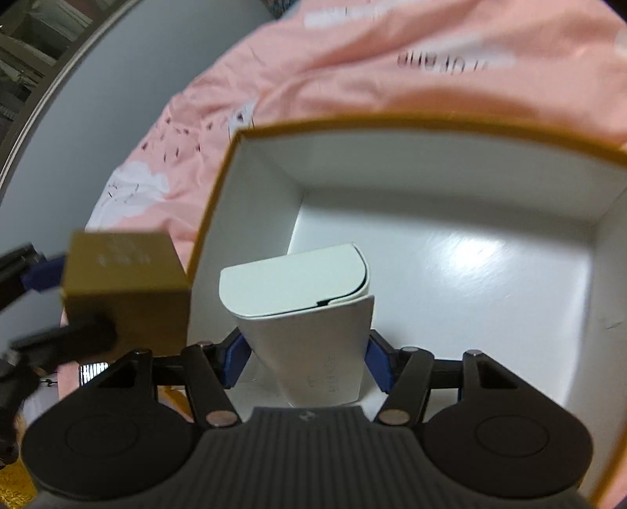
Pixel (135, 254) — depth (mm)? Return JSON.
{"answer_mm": 120}
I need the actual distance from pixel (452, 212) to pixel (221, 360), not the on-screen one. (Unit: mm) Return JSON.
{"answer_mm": 215}
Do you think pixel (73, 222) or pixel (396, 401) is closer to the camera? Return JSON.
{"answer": "pixel (396, 401)"}
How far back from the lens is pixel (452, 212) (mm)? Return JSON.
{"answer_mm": 227}
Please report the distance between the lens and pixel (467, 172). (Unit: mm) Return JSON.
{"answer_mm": 177}
